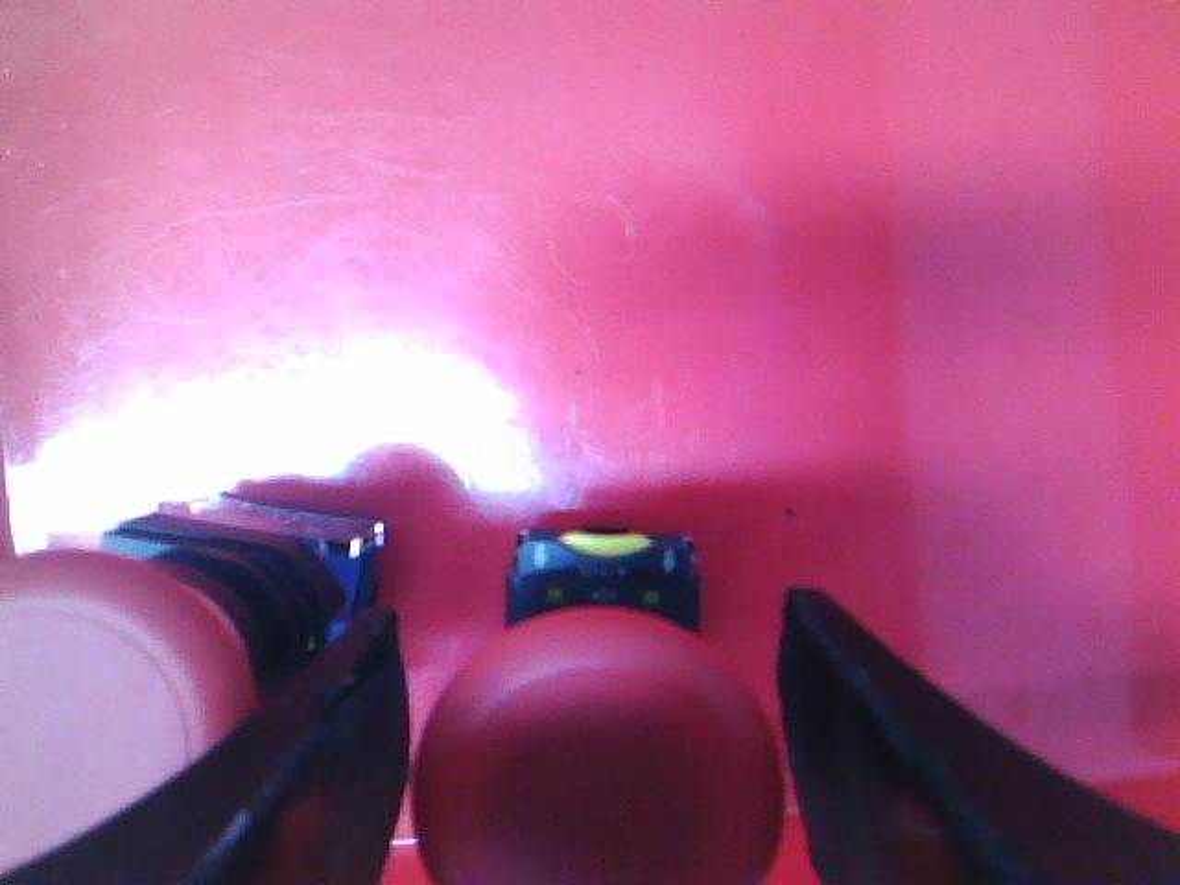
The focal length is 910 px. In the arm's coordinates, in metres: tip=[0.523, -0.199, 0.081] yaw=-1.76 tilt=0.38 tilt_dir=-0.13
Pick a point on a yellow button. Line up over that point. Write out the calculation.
Yellow button: pixel (587, 542)
Going straight down, the gripper lands at: (607, 670)
Gap right in the image ≈ -0.004 m
Gap up in the image ≈ 0.014 m
Image right, in the arm's axes = (cos(yaw), sin(yaw)) = (cos(-1.76), sin(-1.76)) = (-0.188, -0.982)
Image up, in the arm's axes = (-sin(yaw), cos(yaw)) = (0.982, -0.188)
Move = gap right * image right + gap up * image up = -0.004 * (-0.188, -0.982) + 0.014 * (0.982, -0.188) = (0.014, 0.001) m
New position = tip + move = (0.523, -0.199) + (0.014, 0.001) = (0.537, -0.198) m
Length of the move = sqrt(0.014^2 + 0.001^2) = 0.014 m
Lined up before moving (within 0.02 m)? 0.014 < 0.02, so yes
